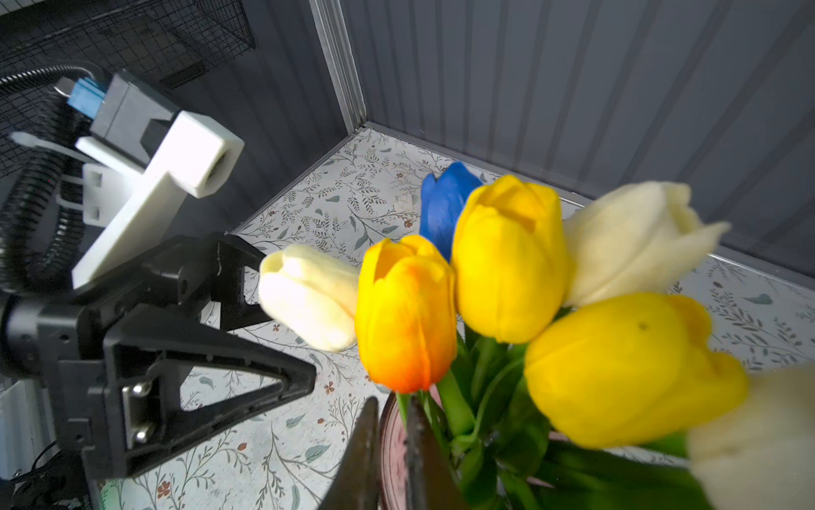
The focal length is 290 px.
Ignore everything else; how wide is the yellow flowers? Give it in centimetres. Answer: Best guess: 3.0 cm.
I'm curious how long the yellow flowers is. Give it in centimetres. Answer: I make the yellow flowers about 4.3 cm.
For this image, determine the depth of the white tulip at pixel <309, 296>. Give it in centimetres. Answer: Roughly 9.7 cm from the viewpoint.
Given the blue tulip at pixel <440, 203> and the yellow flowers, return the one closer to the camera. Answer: It looks like the yellow flowers is nearer.
